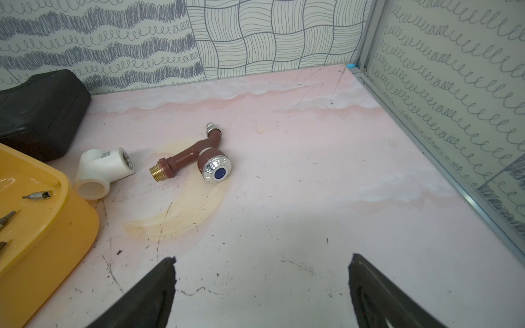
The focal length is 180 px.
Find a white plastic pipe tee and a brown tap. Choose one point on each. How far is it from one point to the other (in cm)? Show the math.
White plastic pipe tee: at (102, 166), depth ≈ 23.3 cm
Brown tap: at (214, 164), depth ≈ 22.1 cm
Offset in the image plane ≈ 14.4 cm
Depth offset = 23.3 - 22.1 = 1.2 cm
Straight-line distance = √(offset in the image plane² + depth offset²) = √(14.4² + 1.2²) = 14.4 cm
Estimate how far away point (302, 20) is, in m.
0.40
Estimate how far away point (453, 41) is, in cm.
27.2
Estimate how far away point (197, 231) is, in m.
0.21
